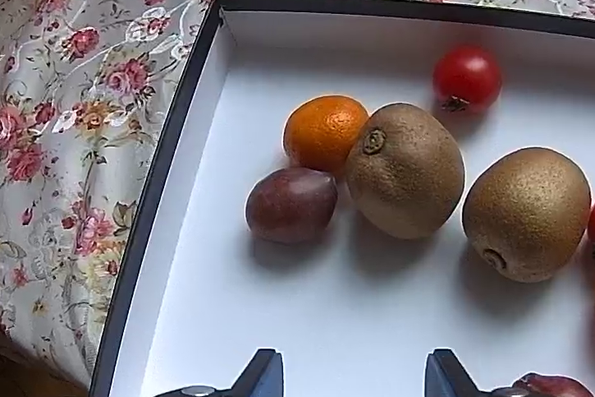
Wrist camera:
Would the tomato at (465, 80) sit on the left once the photo is rotated through 180 degrees? Yes.
Measuring each object's horizontal distance from the right edge of the image, which is closer, the plum at (292, 202) or the tomato at (465, 80)? The tomato.
Suppose the image is mirrored top-to-bottom; is the plum at (292, 202) then positioned higher in it than the tomato at (465, 80)? Yes.
